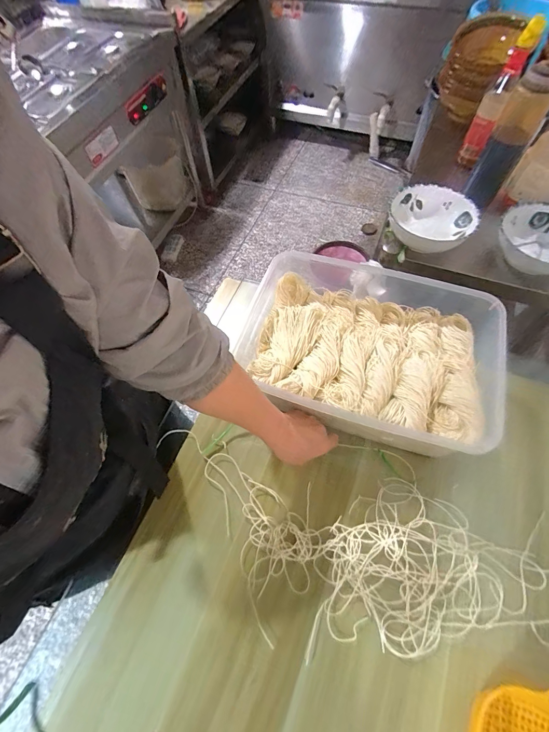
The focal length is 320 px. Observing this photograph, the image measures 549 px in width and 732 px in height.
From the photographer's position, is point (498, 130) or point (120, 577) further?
point (498, 130)

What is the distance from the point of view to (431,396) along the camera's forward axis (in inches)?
18.56

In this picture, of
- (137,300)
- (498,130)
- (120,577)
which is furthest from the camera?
(498,130)

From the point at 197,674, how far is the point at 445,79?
129.3 cm

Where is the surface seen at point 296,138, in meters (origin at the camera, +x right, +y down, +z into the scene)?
(0.138, -1.424, 2.037)

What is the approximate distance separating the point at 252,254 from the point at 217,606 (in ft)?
5.148

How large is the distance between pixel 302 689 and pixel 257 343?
0.502 metres

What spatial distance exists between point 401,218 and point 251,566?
70.5cm

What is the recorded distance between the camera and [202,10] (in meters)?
1.554

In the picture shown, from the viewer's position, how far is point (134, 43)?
1.260 metres

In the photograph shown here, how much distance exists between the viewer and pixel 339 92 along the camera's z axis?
1.744 meters

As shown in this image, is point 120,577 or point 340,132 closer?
point 120,577

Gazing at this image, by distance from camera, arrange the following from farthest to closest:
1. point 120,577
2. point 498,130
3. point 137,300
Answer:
point 498,130
point 120,577
point 137,300

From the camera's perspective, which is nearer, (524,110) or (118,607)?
(118,607)

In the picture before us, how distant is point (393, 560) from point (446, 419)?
8.43 inches

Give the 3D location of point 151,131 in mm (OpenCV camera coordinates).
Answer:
(-520, -993, 1376)

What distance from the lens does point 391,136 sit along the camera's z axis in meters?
1.813

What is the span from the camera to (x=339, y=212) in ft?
5.852

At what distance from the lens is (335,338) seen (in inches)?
20.47

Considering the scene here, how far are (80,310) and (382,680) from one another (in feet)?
1.944

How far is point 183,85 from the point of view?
1424mm

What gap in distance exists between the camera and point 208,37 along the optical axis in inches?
62.74

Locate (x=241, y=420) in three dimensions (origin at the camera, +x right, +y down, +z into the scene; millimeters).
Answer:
(-41, 67, 402)
